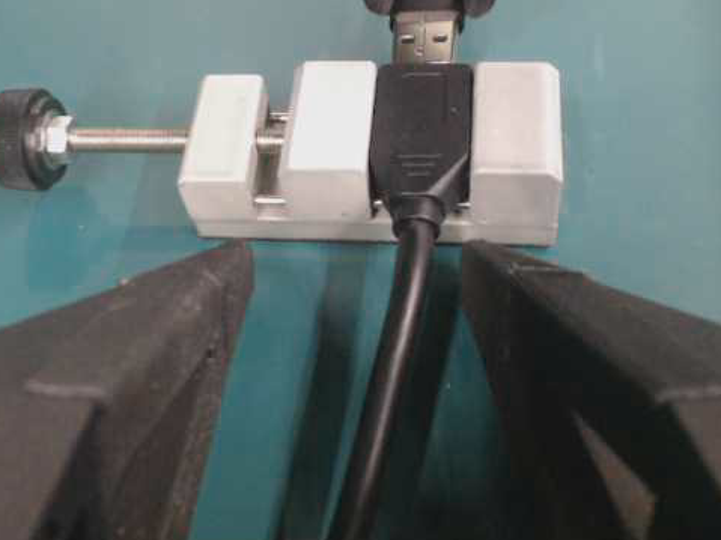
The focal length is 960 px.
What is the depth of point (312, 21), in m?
0.206
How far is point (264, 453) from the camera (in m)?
0.153
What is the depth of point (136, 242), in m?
0.179
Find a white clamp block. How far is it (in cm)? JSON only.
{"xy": [219, 167], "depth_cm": 16.1}
